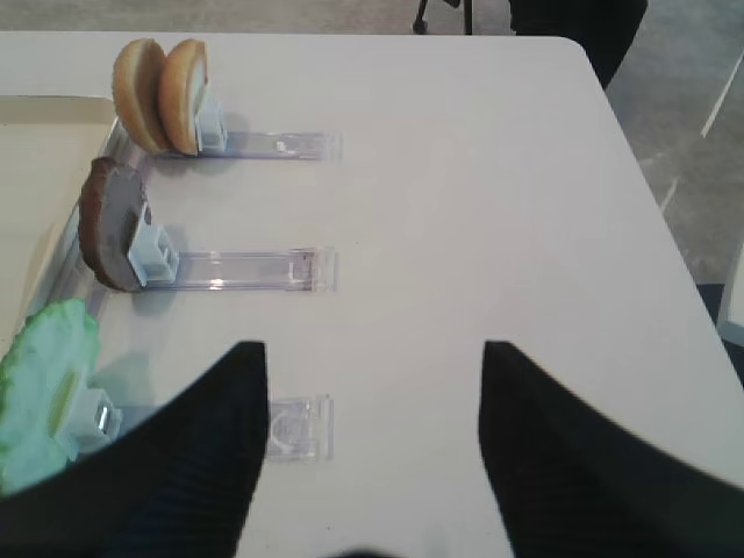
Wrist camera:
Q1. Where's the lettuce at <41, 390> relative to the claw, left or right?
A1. left

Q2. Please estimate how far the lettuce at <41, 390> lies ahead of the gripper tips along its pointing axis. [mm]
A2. 137 mm

